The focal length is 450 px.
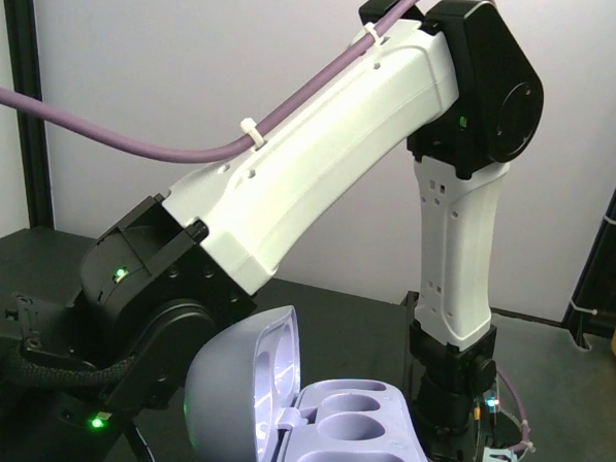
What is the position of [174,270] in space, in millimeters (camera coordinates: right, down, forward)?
(-59, 18, 209)

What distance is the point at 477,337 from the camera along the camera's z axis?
415 millimetres

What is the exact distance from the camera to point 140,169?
0.828 m

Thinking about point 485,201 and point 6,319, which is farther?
point 485,201

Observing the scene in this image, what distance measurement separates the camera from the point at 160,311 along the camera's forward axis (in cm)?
20.7

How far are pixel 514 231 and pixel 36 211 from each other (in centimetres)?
86.7

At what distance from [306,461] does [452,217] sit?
303 mm

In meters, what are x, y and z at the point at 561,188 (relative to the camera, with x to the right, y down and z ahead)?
(0.403, -0.068, 0.677)

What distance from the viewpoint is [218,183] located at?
23.8cm

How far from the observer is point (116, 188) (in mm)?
855

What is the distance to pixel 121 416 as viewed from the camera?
8.76 inches

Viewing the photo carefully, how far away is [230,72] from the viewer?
2.380 feet

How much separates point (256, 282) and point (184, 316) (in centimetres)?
4.3

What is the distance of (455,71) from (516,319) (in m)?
0.620

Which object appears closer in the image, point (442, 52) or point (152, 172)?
point (442, 52)

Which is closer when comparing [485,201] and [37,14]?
[485,201]

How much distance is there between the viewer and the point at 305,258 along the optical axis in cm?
80.3

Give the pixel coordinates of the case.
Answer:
(353, 438)
